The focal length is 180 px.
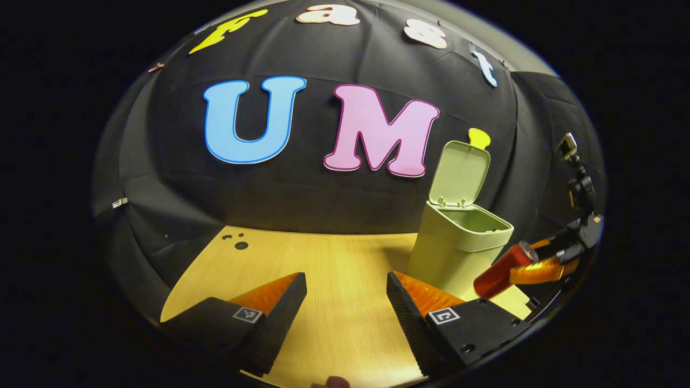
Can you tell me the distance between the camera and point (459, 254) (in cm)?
27.4

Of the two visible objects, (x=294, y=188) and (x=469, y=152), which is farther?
(x=294, y=188)

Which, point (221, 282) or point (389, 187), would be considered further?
point (389, 187)

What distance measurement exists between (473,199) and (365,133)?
1.315 ft

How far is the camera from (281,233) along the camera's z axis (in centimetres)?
62.6

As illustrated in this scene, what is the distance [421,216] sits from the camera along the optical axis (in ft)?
2.122

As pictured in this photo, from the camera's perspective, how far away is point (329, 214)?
593 millimetres

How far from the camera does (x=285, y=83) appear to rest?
342 millimetres

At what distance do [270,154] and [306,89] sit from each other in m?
0.231

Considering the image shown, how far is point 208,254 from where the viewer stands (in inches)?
16.21

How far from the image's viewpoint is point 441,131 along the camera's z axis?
0.489 meters

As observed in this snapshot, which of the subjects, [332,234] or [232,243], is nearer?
[232,243]

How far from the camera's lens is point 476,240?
0.250 m

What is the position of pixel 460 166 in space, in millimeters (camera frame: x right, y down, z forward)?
(305, -101, 382)

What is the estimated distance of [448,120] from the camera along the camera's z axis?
0.474 m

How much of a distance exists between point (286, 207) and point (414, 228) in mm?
510

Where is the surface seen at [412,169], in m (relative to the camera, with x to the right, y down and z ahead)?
(0.217, -0.113, 0.534)

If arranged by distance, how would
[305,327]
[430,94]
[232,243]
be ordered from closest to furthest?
[305,327]
[430,94]
[232,243]

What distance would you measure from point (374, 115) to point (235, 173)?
0.460 meters

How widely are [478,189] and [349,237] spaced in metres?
0.504

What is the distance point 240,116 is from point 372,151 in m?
0.404

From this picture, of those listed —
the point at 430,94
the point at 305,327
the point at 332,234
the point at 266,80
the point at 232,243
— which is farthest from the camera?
the point at 332,234

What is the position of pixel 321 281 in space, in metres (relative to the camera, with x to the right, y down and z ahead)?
(-0.070, 0.259, 0.432)
